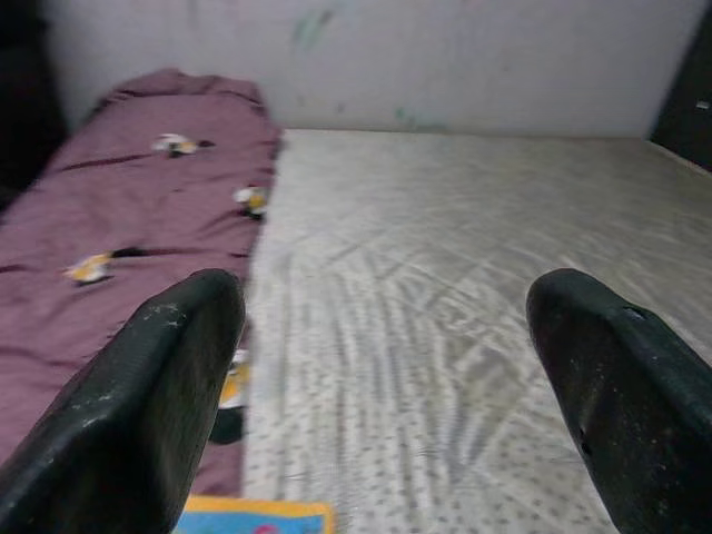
Input: Distance of pixel <643, 265> from the lens?
[a] 1.793 metres
[b] 0.836 metres
[c] 0.390 metres
[d] 3.842 metres
Output: b
Input: How far does the camera sit from pixel <90, 227>?
[a] 1.615 metres
[b] 0.371 metres
[c] 0.774 metres
Output: c
Input: What is the depth value of pixel <391, 476>?
[a] 0.465 metres
[b] 0.214 metres
[c] 1.008 metres
[d] 0.099 metres
Output: a
Input: If I'm looking through this camera, how far away is pixel <402, 457>?
[a] 1.400 metres
[b] 0.483 metres
[c] 2.382 metres
[d] 0.822 metres
Output: b
